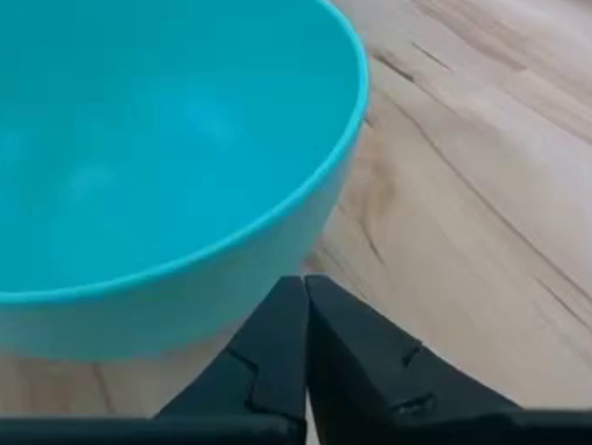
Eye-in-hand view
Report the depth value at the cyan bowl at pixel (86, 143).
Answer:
~8.4 inches
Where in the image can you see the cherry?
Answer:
not found
